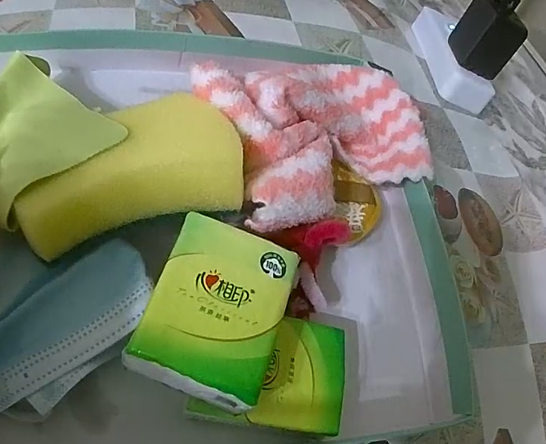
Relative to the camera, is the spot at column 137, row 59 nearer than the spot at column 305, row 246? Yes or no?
No
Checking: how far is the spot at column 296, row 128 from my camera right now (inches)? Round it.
8
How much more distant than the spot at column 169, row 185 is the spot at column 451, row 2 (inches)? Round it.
14
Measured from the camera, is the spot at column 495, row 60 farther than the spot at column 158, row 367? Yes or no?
Yes
